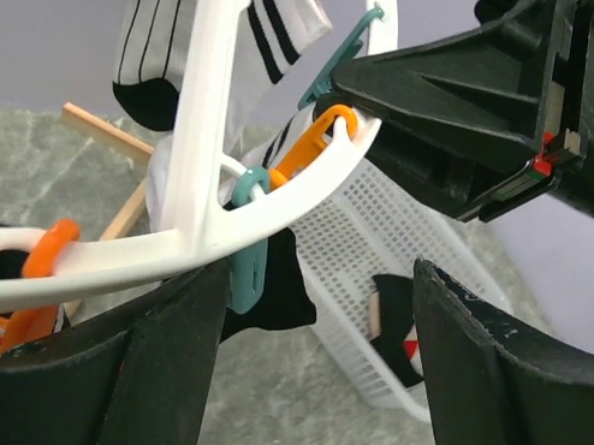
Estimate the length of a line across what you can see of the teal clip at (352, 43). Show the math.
Actual size ≈ 5.3 cm
Endpoints: (306, 106), (379, 7)
Size in the image = √((379 - 306)² + (106 - 7)²) = 123 px
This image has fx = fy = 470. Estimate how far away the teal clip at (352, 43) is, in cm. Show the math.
Distance from the camera = focal length × actual size / size in the image = 470 × 5.3 / 123 = 20.3 cm
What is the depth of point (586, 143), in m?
0.174
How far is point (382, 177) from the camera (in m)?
0.699
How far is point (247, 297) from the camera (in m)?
0.169
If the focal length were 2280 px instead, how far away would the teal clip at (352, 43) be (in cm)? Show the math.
Distance from the camera = focal length × actual size / size in the image = 2280 × 5.3 / 123 = 98.2 cm
